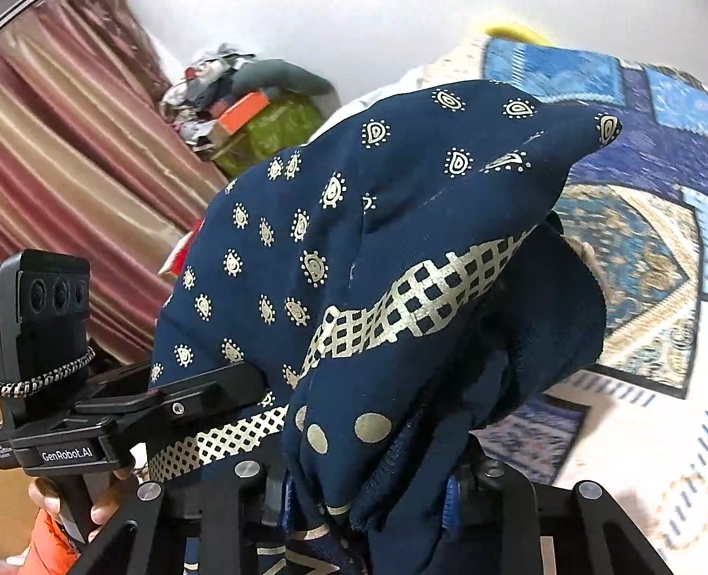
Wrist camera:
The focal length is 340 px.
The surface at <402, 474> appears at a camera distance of 3 in.
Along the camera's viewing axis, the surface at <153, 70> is 58 in out.
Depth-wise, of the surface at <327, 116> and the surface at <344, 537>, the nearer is the surface at <344, 537>.
